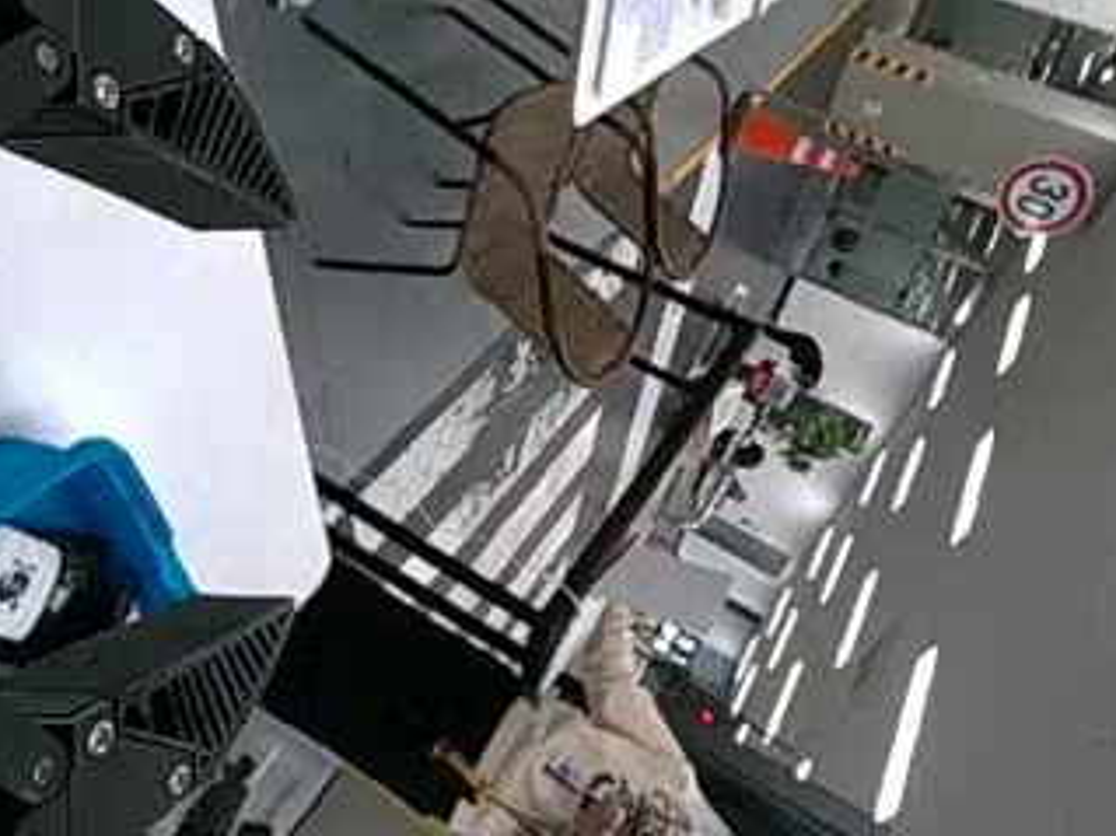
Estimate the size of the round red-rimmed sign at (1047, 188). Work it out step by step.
True size ~ 42.1 cm
Opposite edges: (1047, 159), (1047, 232)
Size in pixels = 232 - 159 = 73 px
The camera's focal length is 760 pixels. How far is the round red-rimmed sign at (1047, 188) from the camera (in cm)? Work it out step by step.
Depth = focal length * true size / size in pixels = 760 * 42.1 / 73 = 438.3 cm
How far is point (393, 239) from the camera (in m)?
2.078
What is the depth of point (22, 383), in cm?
44.7
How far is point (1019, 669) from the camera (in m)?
3.995
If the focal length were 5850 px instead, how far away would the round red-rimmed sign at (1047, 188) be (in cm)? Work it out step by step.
Depth = focal length * true size / size in pixels = 5850 * 42.1 / 73 = 3373.8 cm
